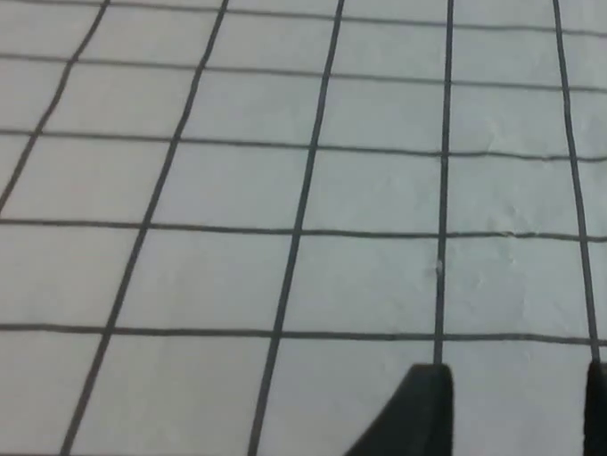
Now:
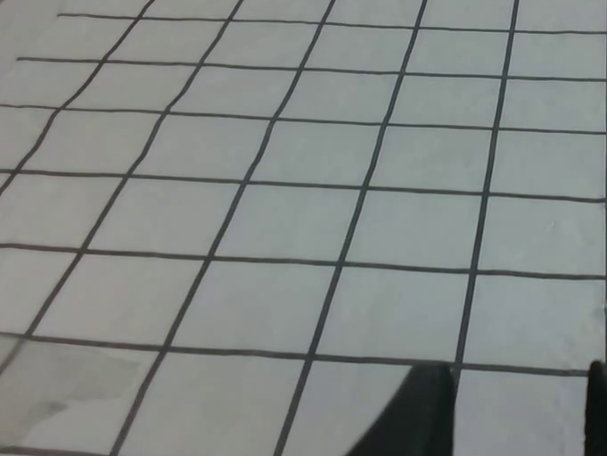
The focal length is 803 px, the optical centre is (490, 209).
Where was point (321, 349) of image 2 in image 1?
[121, 322]
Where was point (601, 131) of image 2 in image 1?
[439, 80]
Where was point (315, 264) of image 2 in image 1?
[116, 227]
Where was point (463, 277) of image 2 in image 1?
[286, 239]
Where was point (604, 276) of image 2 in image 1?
[437, 234]
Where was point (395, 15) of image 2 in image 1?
out of view
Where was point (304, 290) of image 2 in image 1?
[102, 256]
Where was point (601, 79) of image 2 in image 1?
[441, 24]
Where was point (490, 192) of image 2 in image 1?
[318, 145]
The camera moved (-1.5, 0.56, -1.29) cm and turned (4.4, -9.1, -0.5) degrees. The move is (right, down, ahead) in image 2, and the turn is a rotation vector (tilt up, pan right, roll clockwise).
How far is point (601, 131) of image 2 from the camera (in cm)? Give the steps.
Same point in image 1: (439, 80)
Lens distortion: small
Without the rotation = (439, 80) rotated by (-4.4, 9.1, 0.5) degrees = (568, 143)
Shift in x = 568 − 601 = -33 px
Pixels from centre = 568 − 490 = 78 px
Depth = (focal length × move right − pixels from centre × move ahead) / shift = (803 × (-1.5) − 78 × (-1.29)) / (-33) = (-1204.5 − (-100.62)) / (-33) = -1103.88 / (-33) = 33.5 cm
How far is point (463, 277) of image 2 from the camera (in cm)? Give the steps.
Same point in image 1: (286, 239)
Lens distortion: small
Without the rotation = (286, 239) rotated by (-4.4, 9.1, 0.5) degrees = (416, 298)
Shift in x = 416 − 463 = -47 px
Pixels from centre = 416 − 490 = -74 px
Depth = (focal length × move right − pixels from centre × move ahead) / shift = (803 × (-1.5) − (-74) × (-1.29)) / (-47) = (-1204.5 − 95.46) / (-47) = -1299.96 / (-47) = 27.7 cm
